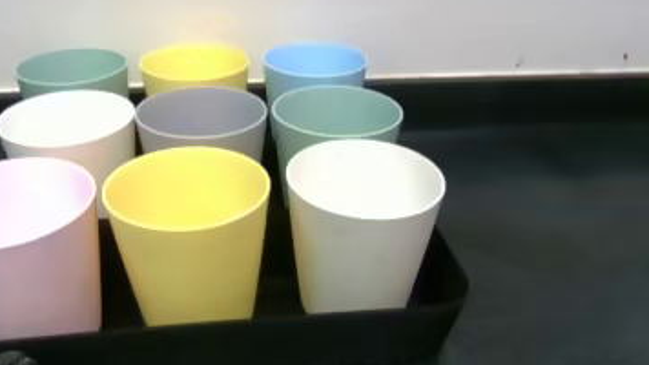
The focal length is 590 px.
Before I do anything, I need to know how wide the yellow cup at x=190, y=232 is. 7.0 centimetres.
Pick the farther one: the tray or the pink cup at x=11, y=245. The tray.
